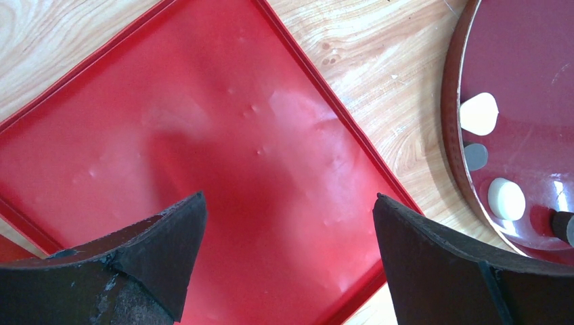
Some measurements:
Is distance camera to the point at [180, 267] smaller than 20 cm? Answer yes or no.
yes
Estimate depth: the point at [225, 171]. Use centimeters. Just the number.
19.9
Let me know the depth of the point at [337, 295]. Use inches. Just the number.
9.0
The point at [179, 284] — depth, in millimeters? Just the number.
114
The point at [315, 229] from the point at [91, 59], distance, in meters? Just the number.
0.181
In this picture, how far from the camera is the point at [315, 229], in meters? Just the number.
0.219
